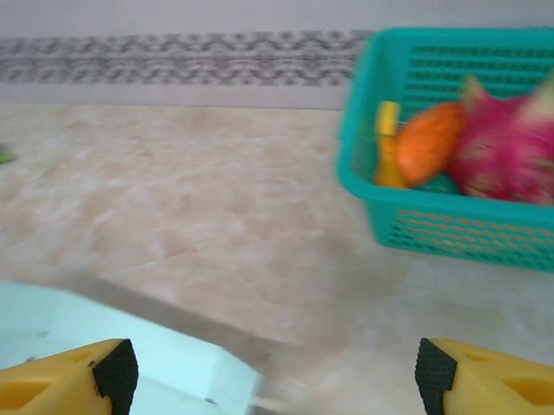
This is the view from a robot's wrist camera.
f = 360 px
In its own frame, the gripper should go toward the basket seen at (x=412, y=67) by 15.6 cm to the right and 5.5 cm up.
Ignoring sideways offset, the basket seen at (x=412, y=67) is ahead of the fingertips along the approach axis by 37.0 cm.
